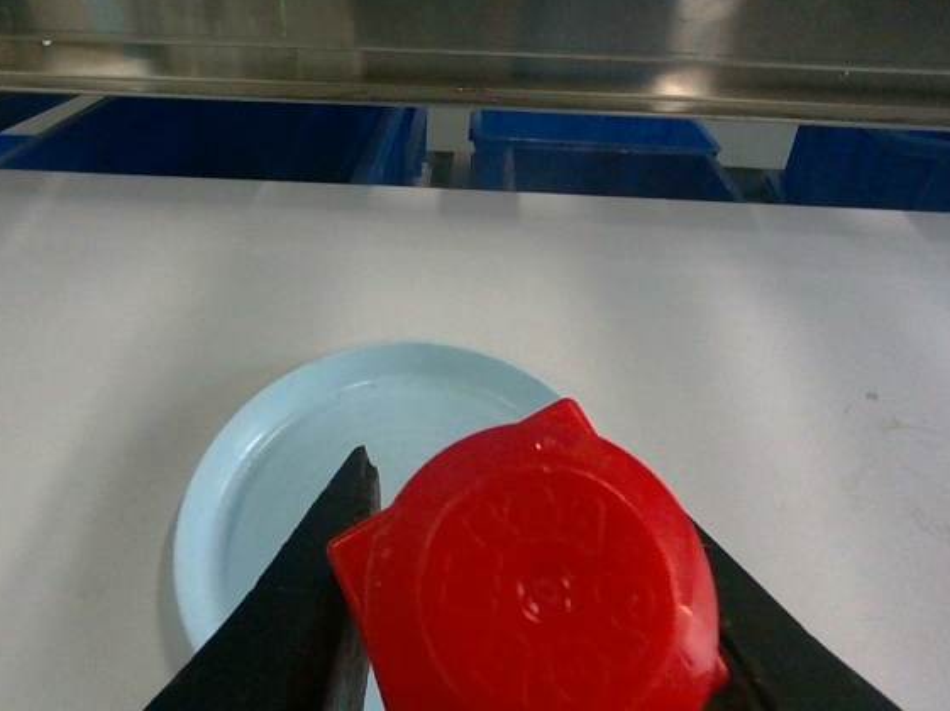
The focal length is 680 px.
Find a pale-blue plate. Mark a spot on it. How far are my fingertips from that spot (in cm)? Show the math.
Where the fingertips would meet: at (493, 471), depth ≈ 10.1 cm
Pale-blue plate: at (288, 476), depth ≈ 29.8 cm
Forward = object depth - fingertip depth = 29.8 - 10.1 = 19.7 cm
Right of the fingertips ≈ -7.3 cm
Down from the fingertips ≈ 4.7 cm
Distance = sqrt(forward^2 + right^2 + down^2) = sqrt(19.7^2 + (-7.3)^2 + 4.7^2) = 21.5 cm
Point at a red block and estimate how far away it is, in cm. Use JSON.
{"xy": [532, 578], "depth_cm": 6.2}
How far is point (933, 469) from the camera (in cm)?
31.9
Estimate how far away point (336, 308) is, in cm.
38.8
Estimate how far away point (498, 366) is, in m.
0.335
